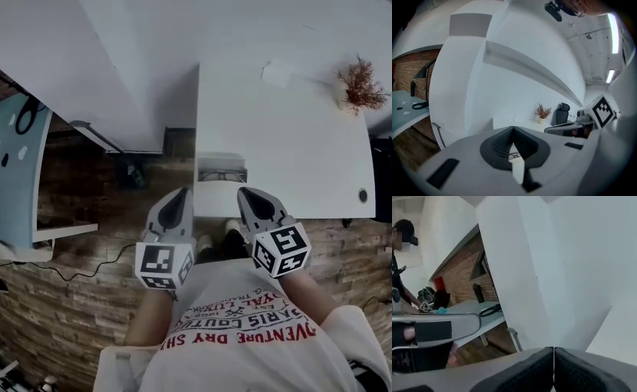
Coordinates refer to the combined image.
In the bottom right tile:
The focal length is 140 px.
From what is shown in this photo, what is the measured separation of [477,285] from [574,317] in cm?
110.3

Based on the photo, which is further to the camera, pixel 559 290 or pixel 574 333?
pixel 574 333

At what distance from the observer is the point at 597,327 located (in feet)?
2.009

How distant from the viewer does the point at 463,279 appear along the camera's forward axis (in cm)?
199.1

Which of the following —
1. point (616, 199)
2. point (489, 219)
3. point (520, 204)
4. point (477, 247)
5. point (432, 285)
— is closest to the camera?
point (616, 199)

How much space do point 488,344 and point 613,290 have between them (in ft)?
6.529

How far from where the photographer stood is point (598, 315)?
58.7 centimetres

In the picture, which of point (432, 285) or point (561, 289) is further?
point (432, 285)

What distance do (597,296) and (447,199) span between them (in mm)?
1758

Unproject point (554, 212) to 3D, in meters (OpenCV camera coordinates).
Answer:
(0.180, -0.401, 0.582)

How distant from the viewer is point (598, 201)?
0.402 meters

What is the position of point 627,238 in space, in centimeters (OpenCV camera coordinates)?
(41.4, -21.0, 36.9)

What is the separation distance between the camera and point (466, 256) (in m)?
1.636

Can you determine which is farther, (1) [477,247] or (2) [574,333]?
(1) [477,247]

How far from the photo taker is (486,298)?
5.048 ft

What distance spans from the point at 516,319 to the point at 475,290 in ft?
2.761

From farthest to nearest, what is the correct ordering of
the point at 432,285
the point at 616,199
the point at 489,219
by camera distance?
the point at 432,285
the point at 489,219
the point at 616,199

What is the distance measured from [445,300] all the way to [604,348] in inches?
103.90

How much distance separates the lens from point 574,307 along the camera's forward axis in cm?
68.5

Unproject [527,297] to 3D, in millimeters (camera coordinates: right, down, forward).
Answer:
(62, 16, 663)

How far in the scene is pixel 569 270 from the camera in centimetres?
63.4

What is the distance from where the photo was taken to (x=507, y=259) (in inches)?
27.12

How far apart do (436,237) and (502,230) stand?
2.027m
